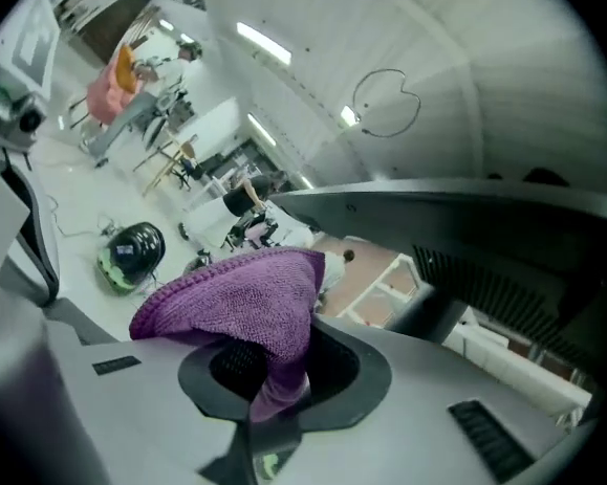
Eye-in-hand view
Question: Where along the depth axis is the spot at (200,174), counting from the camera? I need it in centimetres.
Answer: 296.2 centimetres

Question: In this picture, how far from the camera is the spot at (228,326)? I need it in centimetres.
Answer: 6.3 centimetres

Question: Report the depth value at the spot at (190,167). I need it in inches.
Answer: 108.6 inches

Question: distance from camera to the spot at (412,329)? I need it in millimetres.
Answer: 121 millimetres

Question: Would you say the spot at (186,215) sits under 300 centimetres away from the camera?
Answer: yep

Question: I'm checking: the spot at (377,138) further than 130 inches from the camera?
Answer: nope

